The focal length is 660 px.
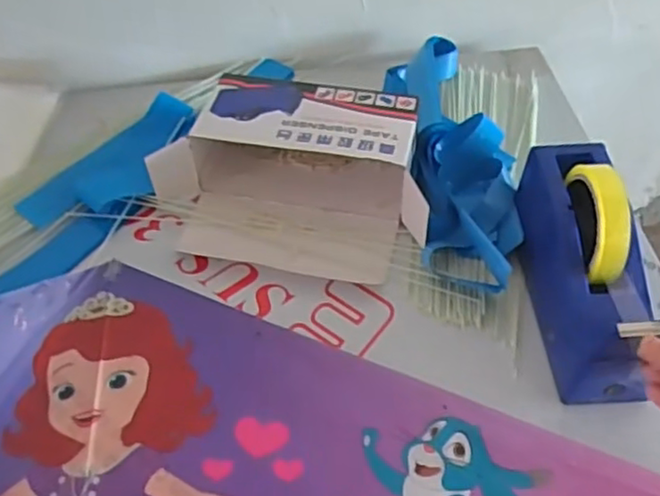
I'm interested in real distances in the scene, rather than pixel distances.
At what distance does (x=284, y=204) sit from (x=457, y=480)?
1.015ft

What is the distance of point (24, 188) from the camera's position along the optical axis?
0.67 m

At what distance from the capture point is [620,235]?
482 mm

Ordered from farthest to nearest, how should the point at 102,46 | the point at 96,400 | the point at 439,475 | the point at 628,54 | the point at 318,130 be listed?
the point at 628,54 → the point at 102,46 → the point at 318,130 → the point at 96,400 → the point at 439,475

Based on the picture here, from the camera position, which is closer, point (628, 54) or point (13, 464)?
point (13, 464)

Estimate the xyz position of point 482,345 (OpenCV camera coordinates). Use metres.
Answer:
(0.128, 0.082, 0.554)

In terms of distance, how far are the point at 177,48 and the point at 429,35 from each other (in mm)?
310

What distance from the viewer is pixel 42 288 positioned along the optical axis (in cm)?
59.4

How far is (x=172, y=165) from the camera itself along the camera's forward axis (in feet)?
2.10

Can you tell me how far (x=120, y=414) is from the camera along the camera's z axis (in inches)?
20.75

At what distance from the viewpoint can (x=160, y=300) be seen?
600mm

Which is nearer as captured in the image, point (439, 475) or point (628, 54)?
point (439, 475)

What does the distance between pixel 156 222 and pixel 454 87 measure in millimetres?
374

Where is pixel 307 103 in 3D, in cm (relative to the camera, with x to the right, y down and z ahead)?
(-2.2, -14.2, 64.9)

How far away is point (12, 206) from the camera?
0.65 metres

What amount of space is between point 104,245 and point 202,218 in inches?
3.84

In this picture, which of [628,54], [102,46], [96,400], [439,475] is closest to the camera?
[439,475]

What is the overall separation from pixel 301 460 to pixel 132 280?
0.24 m

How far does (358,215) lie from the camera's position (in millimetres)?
647

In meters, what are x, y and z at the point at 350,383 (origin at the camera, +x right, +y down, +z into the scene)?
(0.017, 0.111, 0.541)

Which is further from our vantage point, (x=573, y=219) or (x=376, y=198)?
(x=376, y=198)

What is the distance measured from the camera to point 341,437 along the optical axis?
0.51 m

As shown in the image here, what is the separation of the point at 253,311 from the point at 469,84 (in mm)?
386
